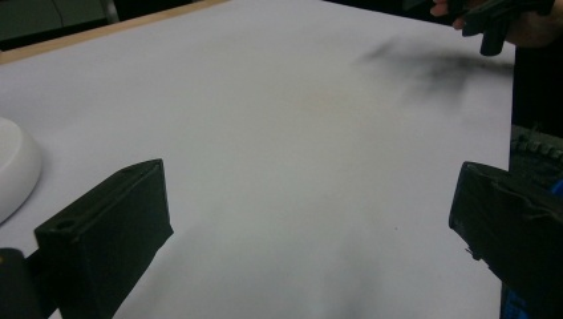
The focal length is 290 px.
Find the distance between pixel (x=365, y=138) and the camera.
26.0 cm
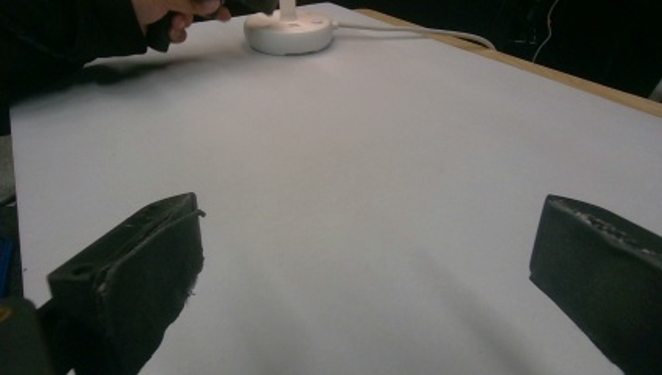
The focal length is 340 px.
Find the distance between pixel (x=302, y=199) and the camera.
22.9 cm
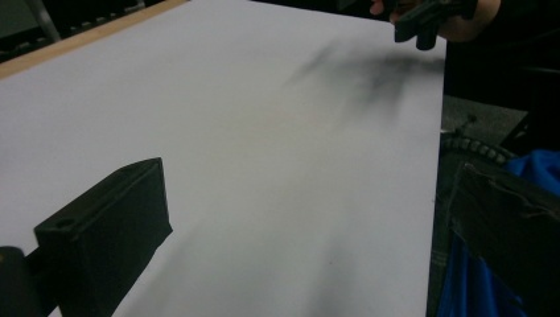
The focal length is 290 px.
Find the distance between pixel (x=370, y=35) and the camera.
48.3 cm
